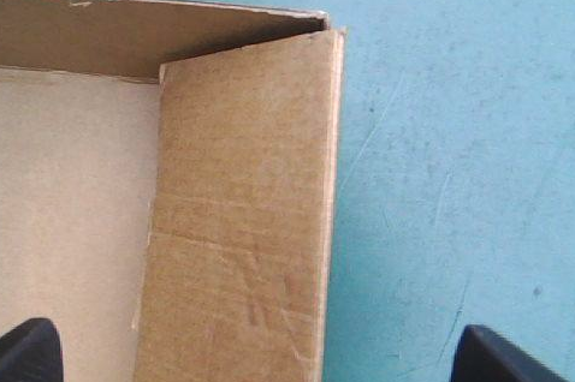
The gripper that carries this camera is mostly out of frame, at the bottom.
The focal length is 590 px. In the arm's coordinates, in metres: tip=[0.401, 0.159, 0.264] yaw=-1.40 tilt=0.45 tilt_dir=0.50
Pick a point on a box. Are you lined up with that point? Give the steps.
Box: at (101, 163)
Going straight down, the gripper lands at: (306, 294)
Offset right in the image ≈ -0.105 m
Offset up in the image ≈ 0.065 m
Image right, in the arm's axes = (cos(yaw), sin(yaw)) = (cos(-1.40), sin(-1.40)) = (0.170, -0.985)
Image up, in the arm's axes = (-sin(yaw), cos(yaw)) = (0.985, 0.170)
Move = offset right × image right + offset up × image up = -0.105 × (0.170, -0.985) + 0.065 × (0.985, 0.170) = (0.046, 0.114) m
Target = tip + move = (0.401, 0.159) + (0.046, 0.114) = (0.447, 0.273) m
Length of the move = √(0.046² + 0.114²) = 0.123 m
Lined up (within 0.02 m)? 0.123 ≥ 0.02, so no
